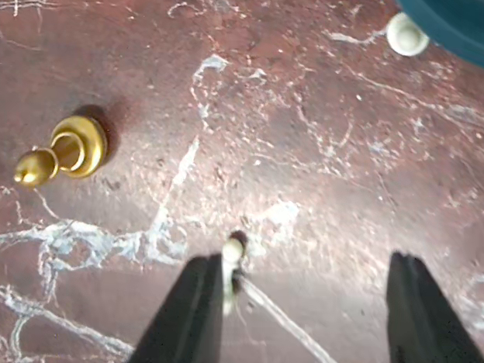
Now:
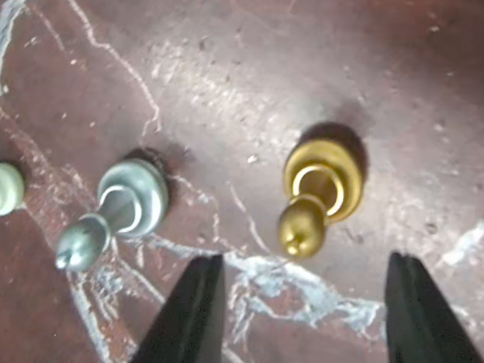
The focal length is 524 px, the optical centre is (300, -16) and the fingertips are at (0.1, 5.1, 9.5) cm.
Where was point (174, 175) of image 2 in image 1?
out of view
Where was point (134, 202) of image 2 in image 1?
out of view
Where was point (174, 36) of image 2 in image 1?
out of view
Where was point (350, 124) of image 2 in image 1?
[94, 102]
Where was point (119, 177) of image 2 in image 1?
out of view
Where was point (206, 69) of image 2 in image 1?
out of view
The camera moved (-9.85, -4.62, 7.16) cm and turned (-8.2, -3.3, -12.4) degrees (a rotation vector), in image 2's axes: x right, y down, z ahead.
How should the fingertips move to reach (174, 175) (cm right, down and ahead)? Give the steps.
Match in image 1: out of view, so can't triangulate
Estimated depth ≈ 18.5 cm
Right of the camera ≈ -4.4 cm
Down from the camera ≈ 6.3 cm
From the fingertips = (right, down, depth) - fingertips = (-4.4, 6.3, 18.5) - (0.1, 5.1, 9.5) = (-4.5, 1.2, 9.0) cm
Would the fingertips close on that exact spot? no
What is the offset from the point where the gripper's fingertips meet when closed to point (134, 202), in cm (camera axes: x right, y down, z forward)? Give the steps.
Match in image 1: out of view, so can't triangulate
Estimated depth ≈ 17.6 cm
Right of the camera ≈ -5.6 cm
Down from the camera ≈ 6.8 cm
From the fingertips = (right, down, depth) - fingertips = (-5.6, 6.8, 17.6) - (0.1, 5.1, 9.5) = (-5.7, 1.7, 8.1) cm
Would the fingertips close on that exact spot? no
